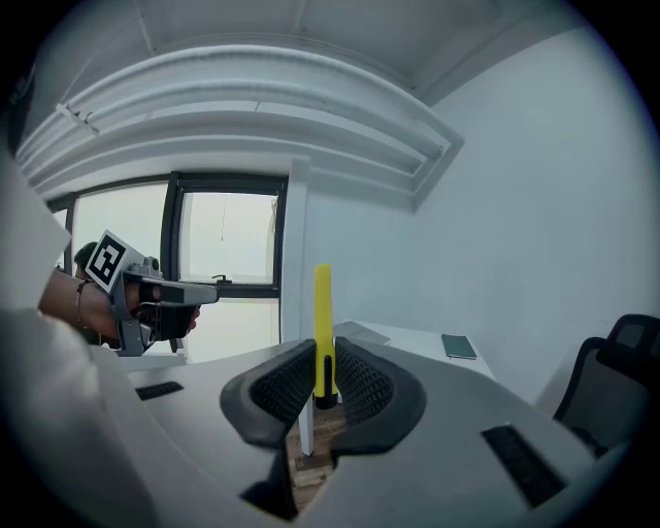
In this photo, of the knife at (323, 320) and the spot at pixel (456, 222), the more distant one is the spot at pixel (456, 222).
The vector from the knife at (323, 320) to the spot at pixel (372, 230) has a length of 42.2 inches.
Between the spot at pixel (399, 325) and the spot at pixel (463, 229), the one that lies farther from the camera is the spot at pixel (399, 325).
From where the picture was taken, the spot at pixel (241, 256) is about 42.7 inches away.
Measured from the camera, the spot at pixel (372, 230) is 43.3 inches away.
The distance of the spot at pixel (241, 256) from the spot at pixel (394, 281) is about 47.2 inches.
